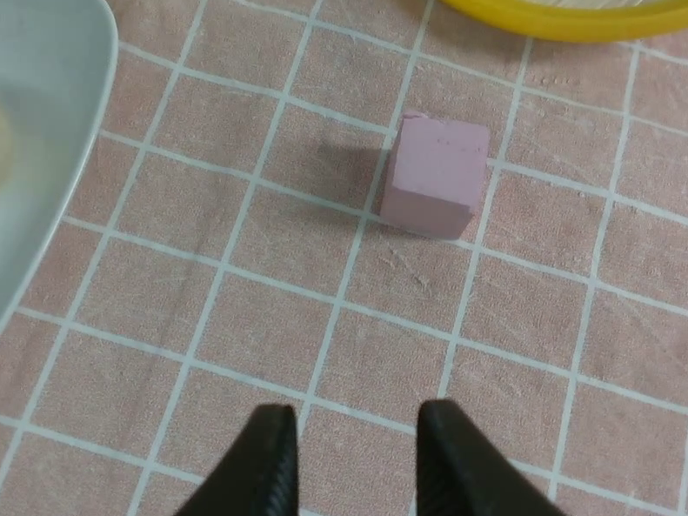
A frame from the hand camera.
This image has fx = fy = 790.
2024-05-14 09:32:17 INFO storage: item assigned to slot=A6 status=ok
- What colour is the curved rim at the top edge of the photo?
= The curved rim at the top is yellow.
- Compute the depth of pixel x=467, y=386 in camera coordinates. Give it in cm. A rough figure will do.
= 30
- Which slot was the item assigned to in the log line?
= The item was assigned to slot A6.
- How much is the distance from the pink cube seen at x=436, y=174 to pixel x=371, y=77 (cm)? A rough figure will do.
= 7
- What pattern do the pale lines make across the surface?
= A grid of squares
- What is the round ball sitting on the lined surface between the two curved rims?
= It's a cube, not a ball
